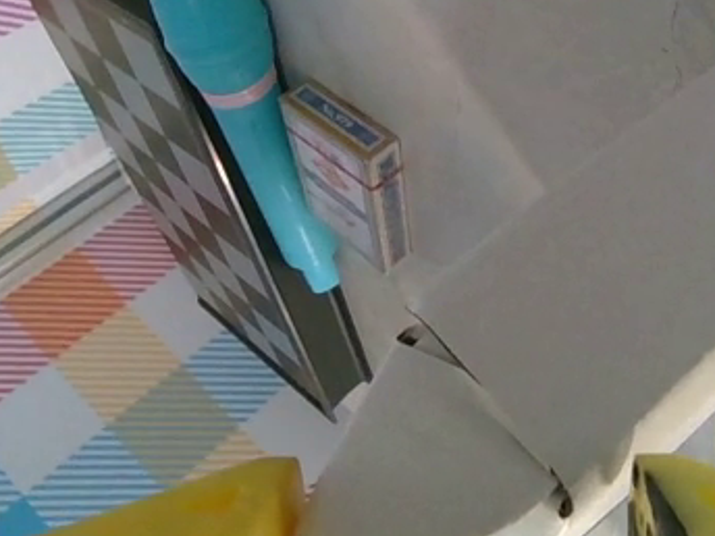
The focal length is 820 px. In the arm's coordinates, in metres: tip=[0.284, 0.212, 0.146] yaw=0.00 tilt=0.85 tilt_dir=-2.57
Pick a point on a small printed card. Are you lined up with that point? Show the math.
Small printed card: at (350, 171)
Spot straight below the gripper: (467, 495)
Offset right in the picture ≈ -0.180 m
Offset up in the picture ≈ -0.179 m (measured parallel to the ground, though from here the point appears above the landing spot)
Picture right, in the arm's axes = (cos(yaw), sin(yaw)) = (cos(0.00), sin(0.00)) = (1.000, 0.000)
Picture up, in the arm's axes = (-sin(yaw), cos(yaw)) = (0.000, 1.000)
Move = offset right · picture right + offset up · picture up = -0.180 · (1.000, 0.000) + (-0.179) · (0.000, 1.000) = (-0.180, -0.179) m
Target = tip + move = (0.284, 0.212) + (-0.180, -0.179) = (0.104, 0.033) m
Length of the move = √((-0.180)² + (-0.179)²) = 0.254 m
Lined up (within 0.02 m)? 0.254 ≥ 0.02, so no
